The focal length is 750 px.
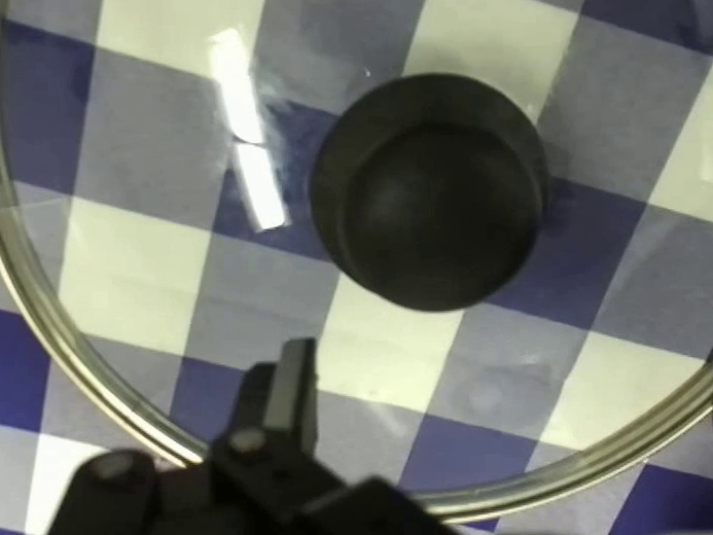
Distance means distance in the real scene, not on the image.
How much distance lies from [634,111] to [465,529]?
15.6cm

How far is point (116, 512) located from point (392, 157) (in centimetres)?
9.4

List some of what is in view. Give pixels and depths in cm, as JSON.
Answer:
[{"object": "lid", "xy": [145, 212], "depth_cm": 22.2}]

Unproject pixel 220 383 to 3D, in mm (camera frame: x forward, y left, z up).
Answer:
(244, 44, -38)

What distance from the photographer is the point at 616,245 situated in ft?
0.737

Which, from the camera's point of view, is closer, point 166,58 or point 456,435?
point 166,58

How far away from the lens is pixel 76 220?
0.223 meters

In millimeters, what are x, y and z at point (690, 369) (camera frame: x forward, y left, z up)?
(242, -108, -33)

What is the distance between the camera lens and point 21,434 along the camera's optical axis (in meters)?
0.253

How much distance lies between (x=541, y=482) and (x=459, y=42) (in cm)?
14.5

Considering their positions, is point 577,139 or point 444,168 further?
point 577,139

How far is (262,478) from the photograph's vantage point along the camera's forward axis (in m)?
0.108

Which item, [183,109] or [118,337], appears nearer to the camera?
[183,109]

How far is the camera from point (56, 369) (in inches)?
9.56

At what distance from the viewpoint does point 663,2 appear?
199 millimetres

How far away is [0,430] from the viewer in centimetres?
25.2

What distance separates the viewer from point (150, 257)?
0.227m

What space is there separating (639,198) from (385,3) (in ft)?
0.300
